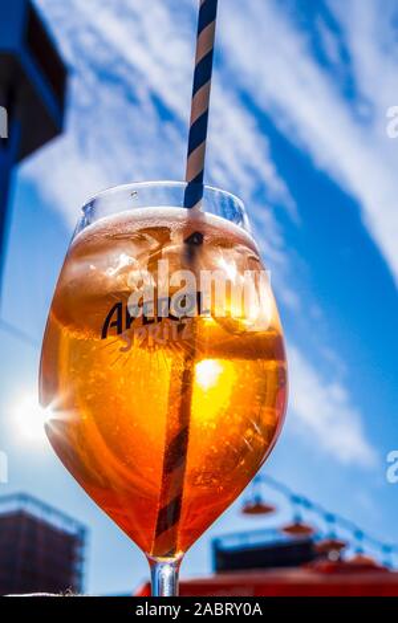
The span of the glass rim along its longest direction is 6.1 cm.
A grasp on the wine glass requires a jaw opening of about 8.7 cm.
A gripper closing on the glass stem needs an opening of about 0.9 cm.
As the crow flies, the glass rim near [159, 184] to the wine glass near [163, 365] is 8.6 cm.
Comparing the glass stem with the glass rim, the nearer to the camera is the glass stem.
